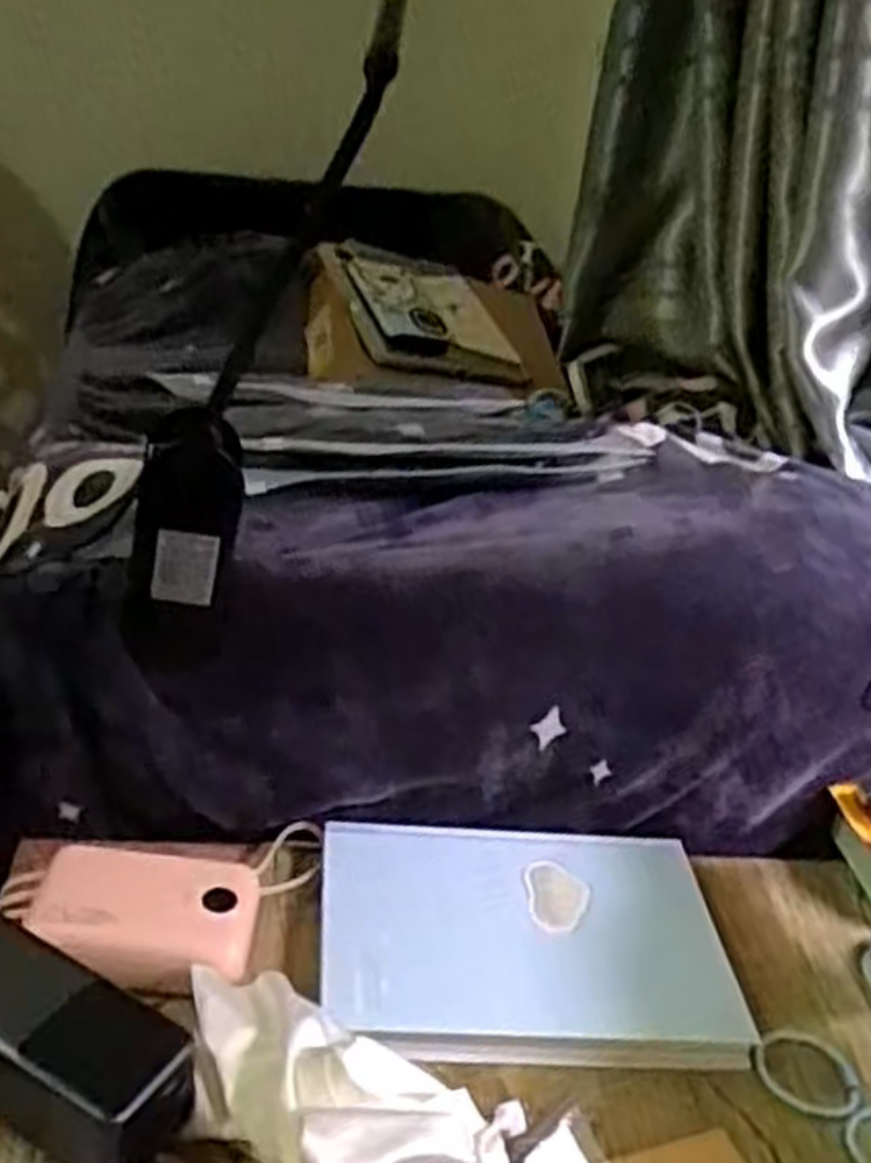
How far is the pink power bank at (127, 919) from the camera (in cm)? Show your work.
Opposite edges: (28, 909), (253, 938)
Real size ≈ 11.3 cm
Size in the image = √((253 - 28)² + (938 - 909)²) = 227 px
Focal length ≈ 1130 px
Depth = focal length · real size / size in the image = 1130 · 11.3 / 227 = 56.3 cm
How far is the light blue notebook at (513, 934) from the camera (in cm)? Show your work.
Opposite edges: (319, 939), (730, 958)
Real size ≈ 21.6 cm
Size in the image = √((730 - 319)² + (958 - 939)²) = 411 px
Depth = focal length · real size / size in the image = 1130 · 21.6 / 411 = 59.4 cm
